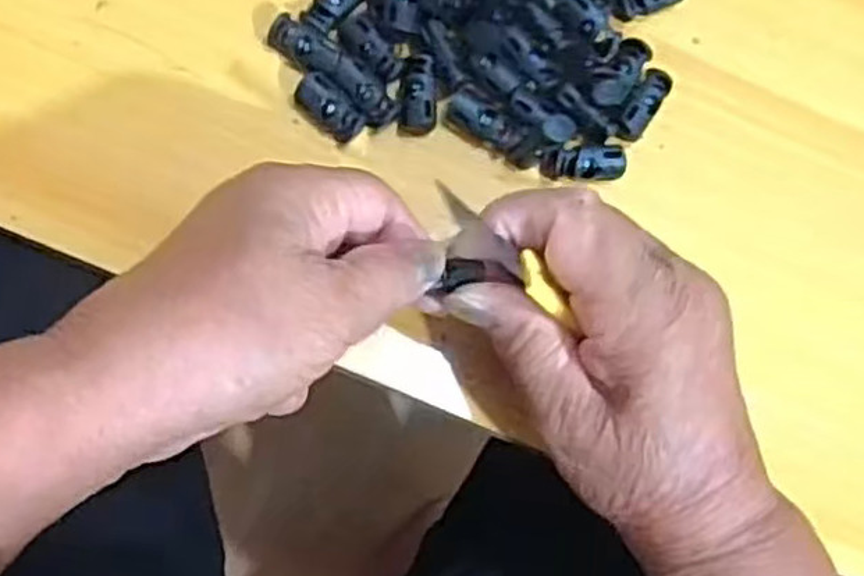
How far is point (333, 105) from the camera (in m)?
0.328
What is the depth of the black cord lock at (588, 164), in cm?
33.6
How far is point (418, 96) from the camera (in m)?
0.329
